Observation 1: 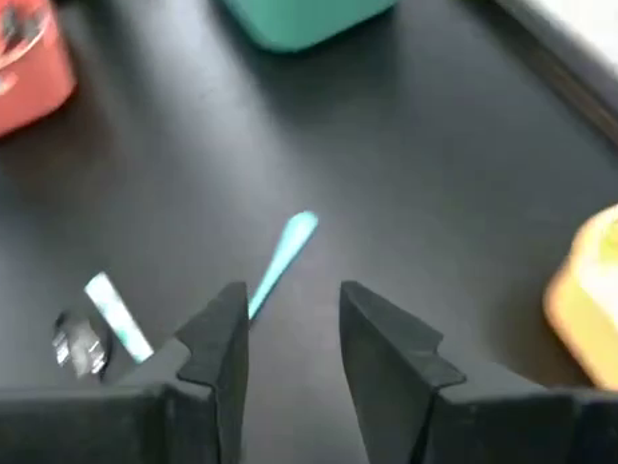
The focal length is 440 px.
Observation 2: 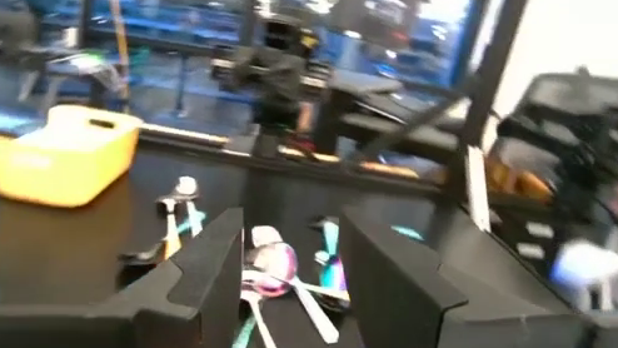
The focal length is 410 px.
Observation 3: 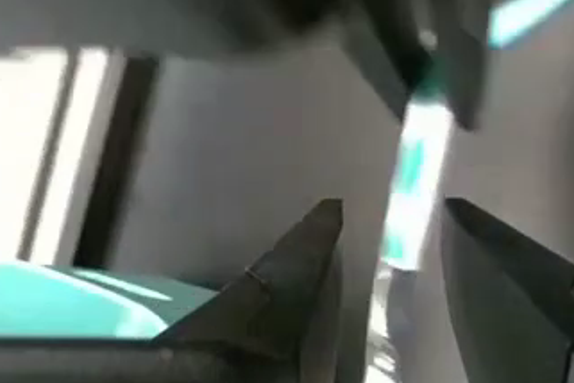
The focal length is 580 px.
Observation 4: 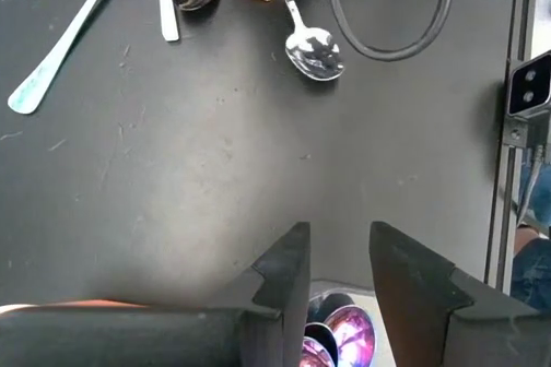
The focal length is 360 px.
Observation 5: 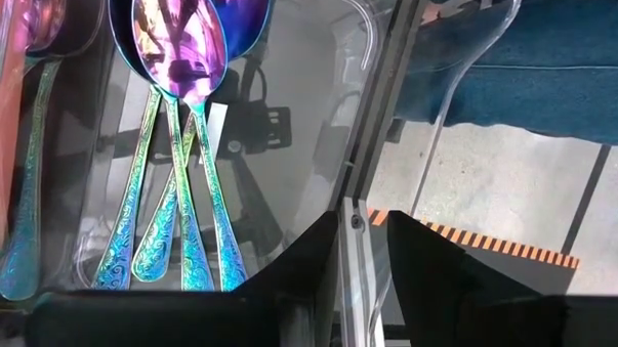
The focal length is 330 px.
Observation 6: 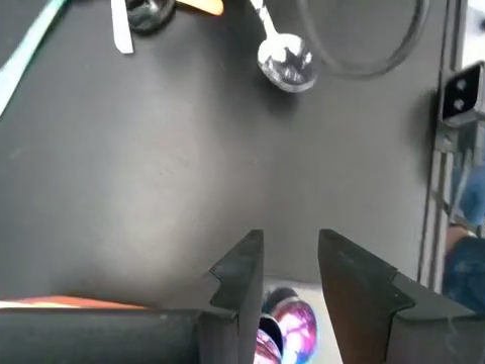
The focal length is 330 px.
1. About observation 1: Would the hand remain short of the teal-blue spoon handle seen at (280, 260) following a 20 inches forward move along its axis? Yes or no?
no
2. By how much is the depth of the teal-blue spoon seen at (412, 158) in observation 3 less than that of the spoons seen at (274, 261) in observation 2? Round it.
11 inches
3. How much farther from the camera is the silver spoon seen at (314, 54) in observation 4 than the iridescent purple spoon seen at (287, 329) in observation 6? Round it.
2 inches
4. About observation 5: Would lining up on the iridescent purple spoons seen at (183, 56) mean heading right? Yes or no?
no
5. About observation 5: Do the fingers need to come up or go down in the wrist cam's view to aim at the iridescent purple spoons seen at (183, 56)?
up
